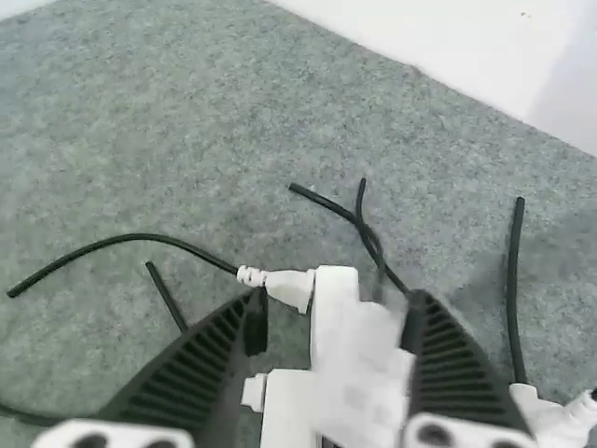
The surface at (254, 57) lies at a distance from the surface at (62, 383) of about 11.0 inches.
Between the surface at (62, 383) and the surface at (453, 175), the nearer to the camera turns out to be the surface at (62, 383).
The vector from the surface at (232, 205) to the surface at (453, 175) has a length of 5.7 inches.
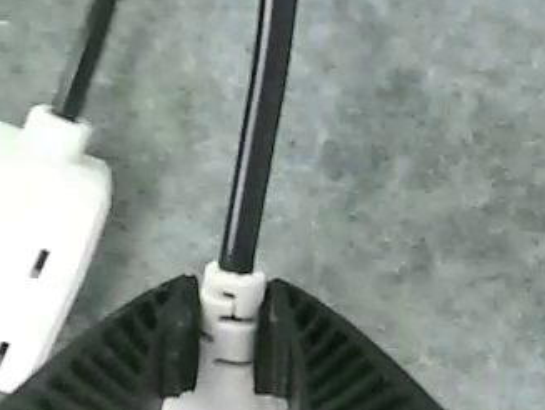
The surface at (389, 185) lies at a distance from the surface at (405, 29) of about 1.4 inches.
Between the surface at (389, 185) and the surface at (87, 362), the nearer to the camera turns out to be the surface at (87, 362).
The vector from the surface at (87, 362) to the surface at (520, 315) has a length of 4.5 inches.
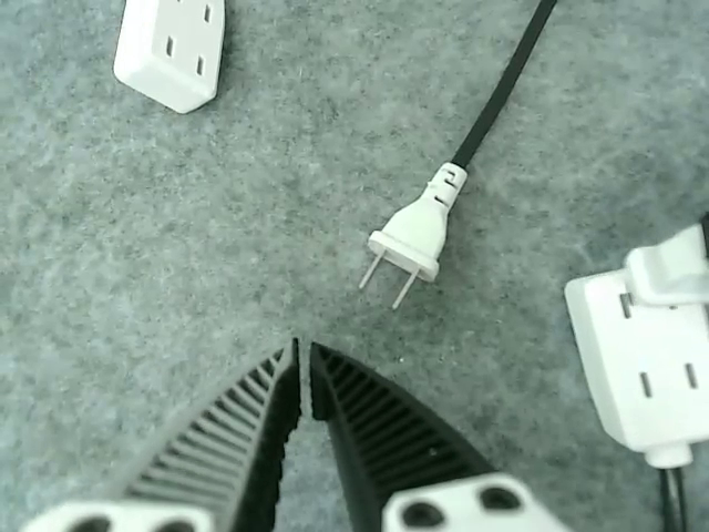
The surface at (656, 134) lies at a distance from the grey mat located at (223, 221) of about 5.6 inches.
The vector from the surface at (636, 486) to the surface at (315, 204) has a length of 4.9 inches.
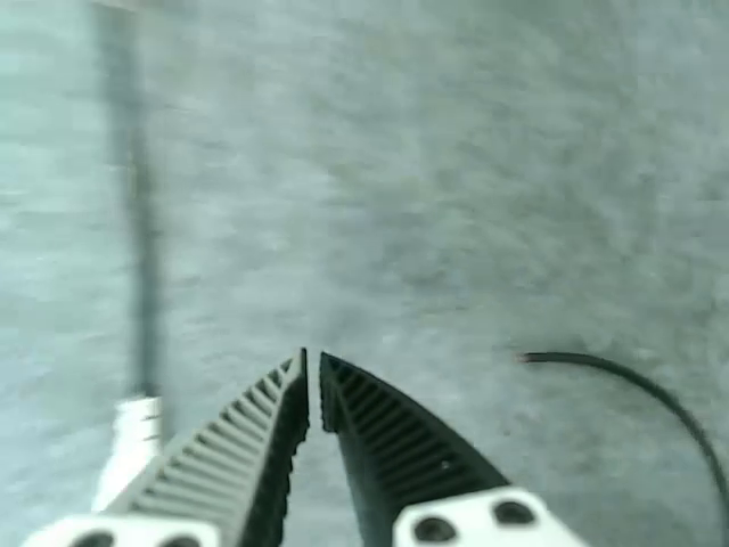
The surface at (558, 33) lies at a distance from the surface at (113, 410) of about 7.9 inches.
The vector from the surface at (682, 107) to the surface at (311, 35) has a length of 4.9 inches.
